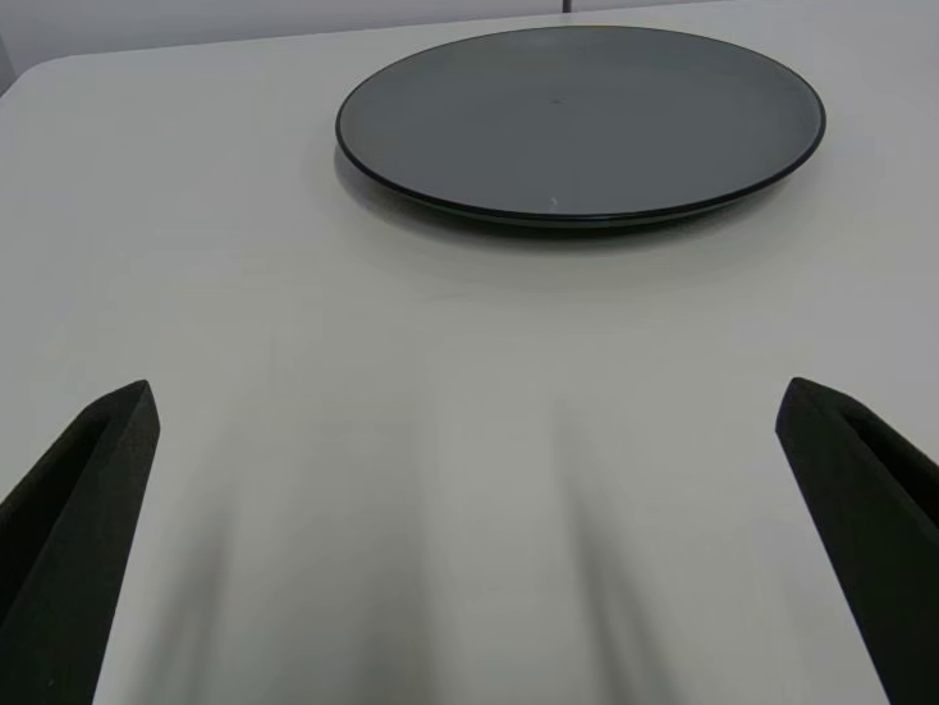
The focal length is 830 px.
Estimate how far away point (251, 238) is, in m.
0.367
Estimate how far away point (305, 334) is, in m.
0.310
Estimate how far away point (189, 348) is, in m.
0.309
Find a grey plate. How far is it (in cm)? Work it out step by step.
Position in the image: (560, 127)
Edge pixels: (337, 134), (824, 118)
Size in the image = √((824 − 337)² + (134 − 118)²) = 487 px
Physical size ≈ 22.0 cm
Distance from the camera = focal length × physical size / size in the image = 830 × 22.0 / 487 = 37.5 cm
